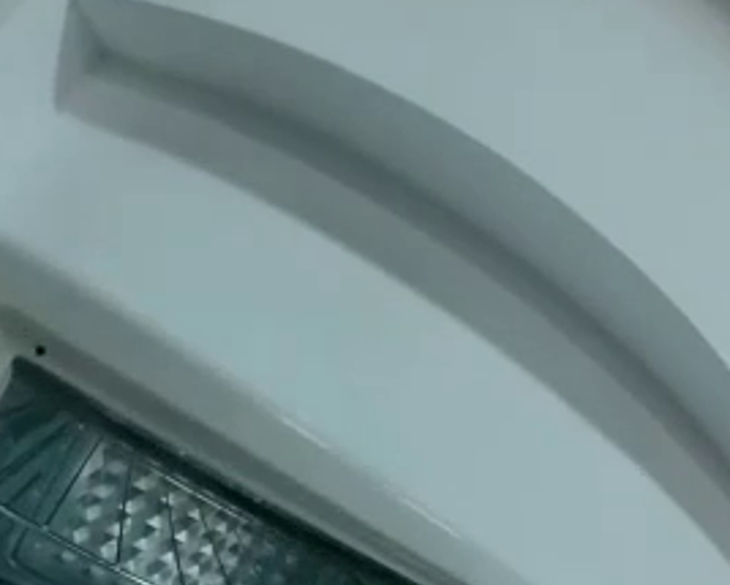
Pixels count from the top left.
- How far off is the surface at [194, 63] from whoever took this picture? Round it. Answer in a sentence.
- I'd say 25 inches.
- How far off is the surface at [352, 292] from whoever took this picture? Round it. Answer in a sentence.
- I'd say 23 inches.
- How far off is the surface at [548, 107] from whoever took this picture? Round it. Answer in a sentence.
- I'd say 24 inches.
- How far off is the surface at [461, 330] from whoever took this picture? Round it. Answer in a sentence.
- I'd say 24 inches.
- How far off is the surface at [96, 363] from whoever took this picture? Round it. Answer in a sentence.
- I'd say 4 inches.
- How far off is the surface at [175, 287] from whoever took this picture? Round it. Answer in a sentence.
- I'd say 21 inches.
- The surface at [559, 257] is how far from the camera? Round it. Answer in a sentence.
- The surface at [559, 257] sits about 25 inches away.
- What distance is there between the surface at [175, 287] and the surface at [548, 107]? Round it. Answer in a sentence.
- I'd say 23 inches.
